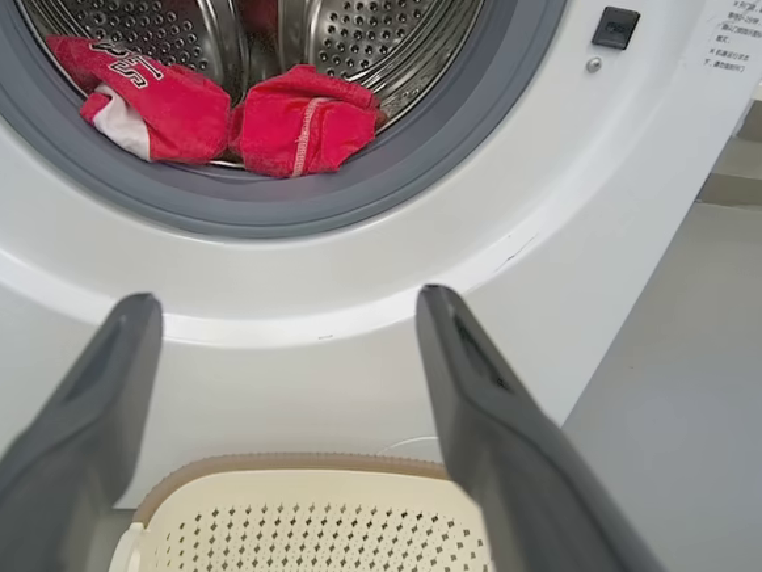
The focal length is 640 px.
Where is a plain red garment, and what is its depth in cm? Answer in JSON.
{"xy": [304, 120], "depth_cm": 42.8}
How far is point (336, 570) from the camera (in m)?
0.501
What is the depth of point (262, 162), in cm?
43.6
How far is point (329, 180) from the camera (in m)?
0.409
